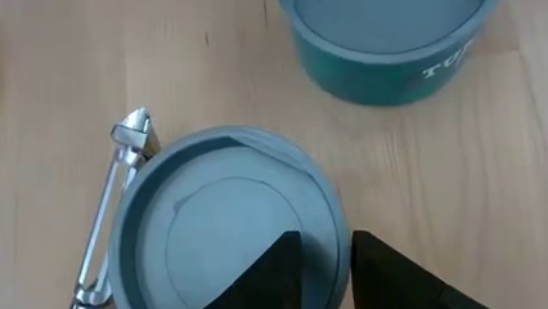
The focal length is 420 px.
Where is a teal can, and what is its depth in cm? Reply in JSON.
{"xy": [391, 16], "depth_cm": 11.8}
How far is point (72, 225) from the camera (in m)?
0.15
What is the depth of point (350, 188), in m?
0.14
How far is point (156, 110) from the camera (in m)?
0.15
